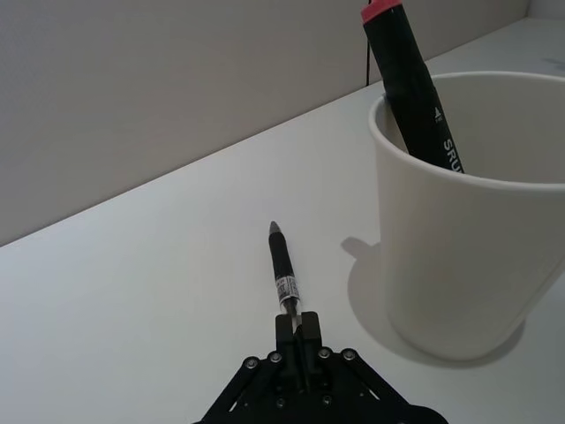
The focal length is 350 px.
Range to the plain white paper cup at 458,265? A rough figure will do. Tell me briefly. In camera coordinates, the plain white paper cup at 458,265 has a depth of 5 inches.
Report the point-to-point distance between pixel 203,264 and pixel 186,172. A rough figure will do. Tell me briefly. The actual distance between pixel 203,264 and pixel 186,172 is close to 5 inches.
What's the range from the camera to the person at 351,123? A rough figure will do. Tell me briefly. No person in view, so I can't say.
